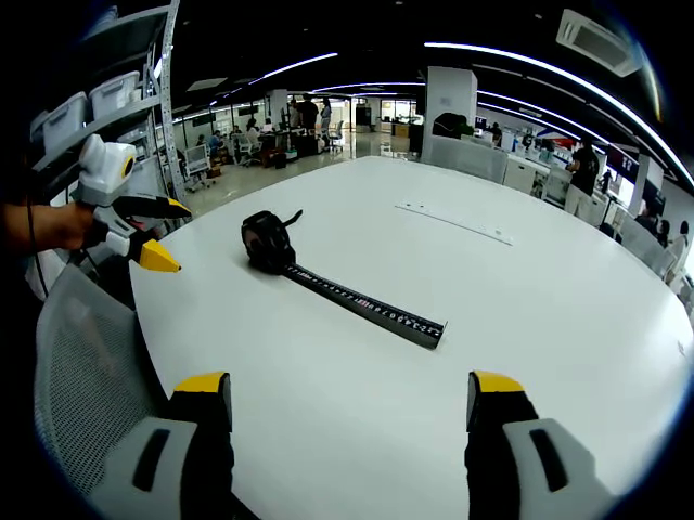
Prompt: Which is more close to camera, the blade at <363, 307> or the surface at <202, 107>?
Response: The closer one is the blade at <363, 307>.

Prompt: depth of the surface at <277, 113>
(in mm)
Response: Approximately 4977 mm.

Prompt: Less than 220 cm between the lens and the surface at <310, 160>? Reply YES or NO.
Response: NO

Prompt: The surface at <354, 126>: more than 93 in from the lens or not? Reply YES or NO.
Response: YES

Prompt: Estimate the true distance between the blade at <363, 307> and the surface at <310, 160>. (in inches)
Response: I'd say 188.2 in.

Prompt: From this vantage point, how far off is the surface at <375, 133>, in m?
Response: 5.281 m.

